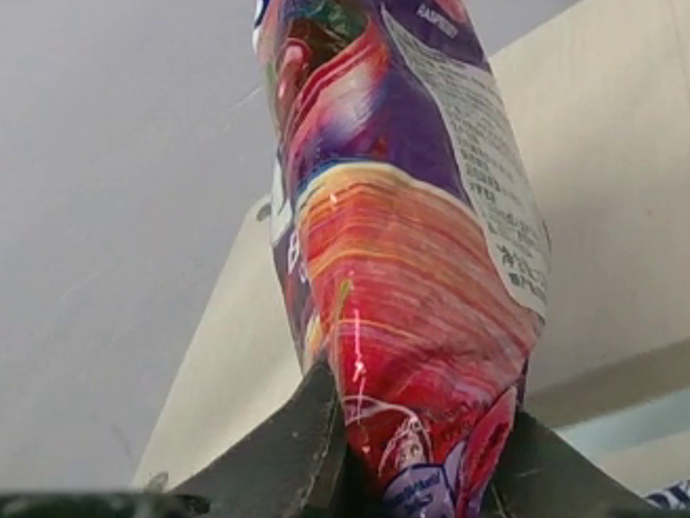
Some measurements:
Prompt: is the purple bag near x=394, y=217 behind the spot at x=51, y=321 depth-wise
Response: no

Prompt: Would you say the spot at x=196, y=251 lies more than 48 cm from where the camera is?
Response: yes

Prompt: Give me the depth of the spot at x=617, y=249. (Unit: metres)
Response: about 0.212 m

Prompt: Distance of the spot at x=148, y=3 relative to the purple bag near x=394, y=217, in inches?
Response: about 23.3 in

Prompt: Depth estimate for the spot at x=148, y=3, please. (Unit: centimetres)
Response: about 64.5 cm

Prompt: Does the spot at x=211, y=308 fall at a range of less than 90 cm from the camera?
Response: yes

